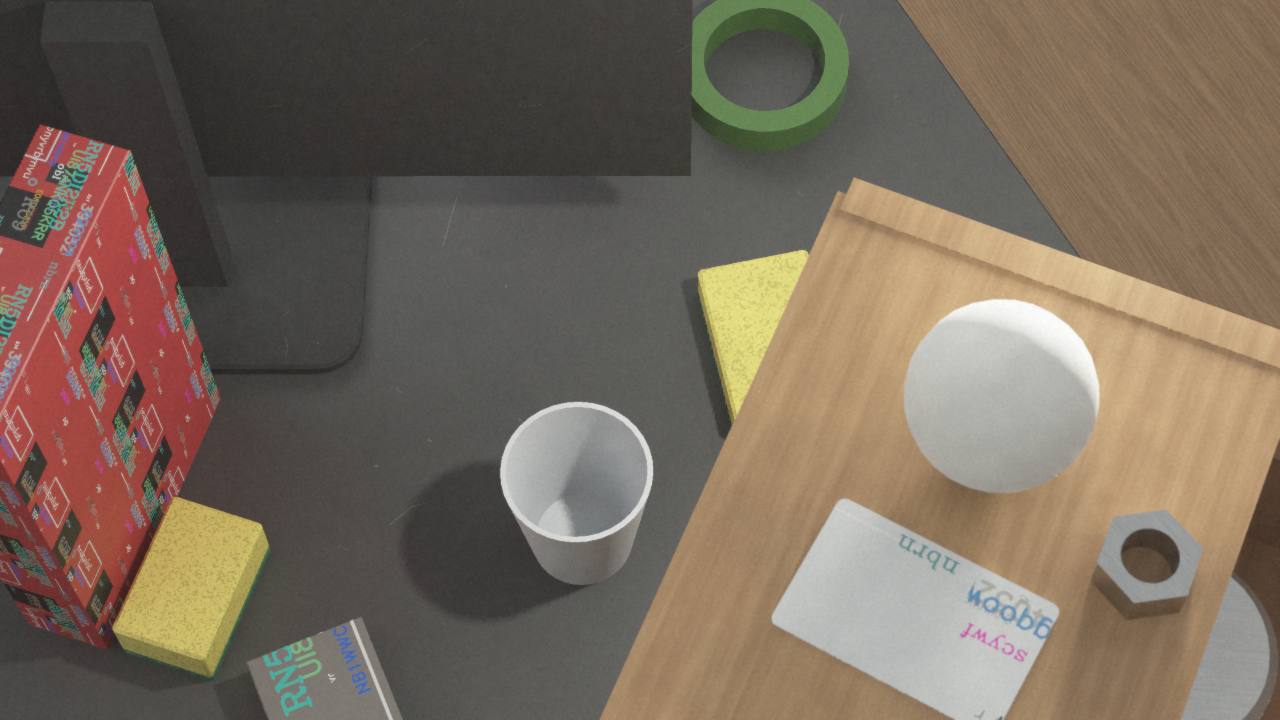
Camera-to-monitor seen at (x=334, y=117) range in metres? About 1.46 meters
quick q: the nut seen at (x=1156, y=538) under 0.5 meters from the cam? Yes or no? No
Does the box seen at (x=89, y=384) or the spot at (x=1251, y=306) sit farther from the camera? The spot at (x=1251, y=306)
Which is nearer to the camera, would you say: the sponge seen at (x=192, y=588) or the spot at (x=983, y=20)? The sponge seen at (x=192, y=588)
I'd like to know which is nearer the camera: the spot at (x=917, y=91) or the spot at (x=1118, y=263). The spot at (x=917, y=91)
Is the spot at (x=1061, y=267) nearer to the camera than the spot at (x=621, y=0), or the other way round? The spot at (x=1061, y=267)
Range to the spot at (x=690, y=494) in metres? About 1.54 meters
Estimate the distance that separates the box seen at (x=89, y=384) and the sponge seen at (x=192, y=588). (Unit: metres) About 0.18 meters
